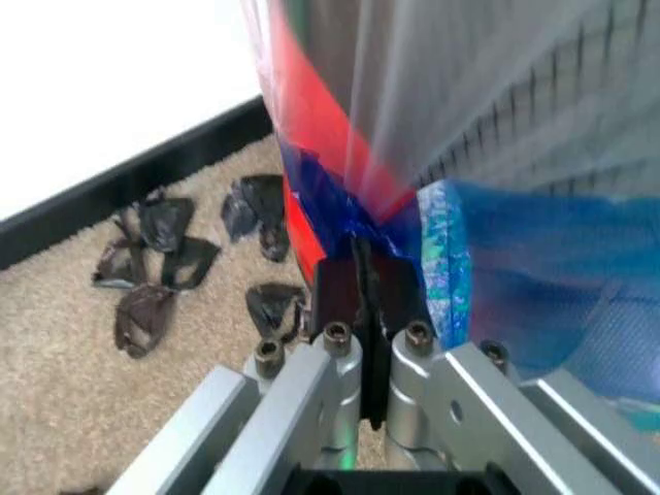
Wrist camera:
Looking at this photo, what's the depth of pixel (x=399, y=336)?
91 millimetres.

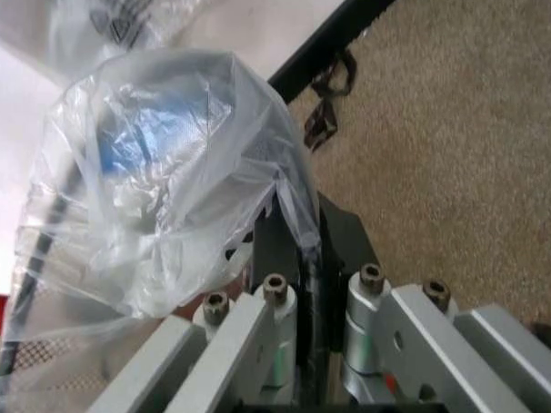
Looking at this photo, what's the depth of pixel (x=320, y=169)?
420 millimetres.

